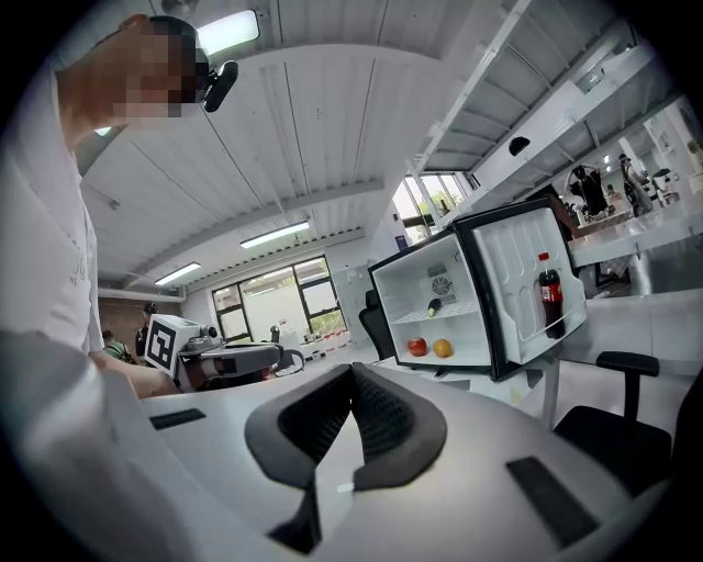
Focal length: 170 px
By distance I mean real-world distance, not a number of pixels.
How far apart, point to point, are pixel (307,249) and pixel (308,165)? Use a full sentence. Going straight from pixel (307,249) to pixel (308,165) covers 229.9 cm.
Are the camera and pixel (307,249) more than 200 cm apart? Yep.
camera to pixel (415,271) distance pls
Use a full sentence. In camera coordinates, pixel (415,271) has a depth of 77.2 cm.
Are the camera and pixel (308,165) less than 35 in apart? Nope.
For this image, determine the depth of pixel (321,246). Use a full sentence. From the viewpoint of this photo, pixel (321,246) is 394.6 cm away.
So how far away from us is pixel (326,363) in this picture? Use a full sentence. Seen from the camera, pixel (326,363) lies at a depth of 311.7 cm.
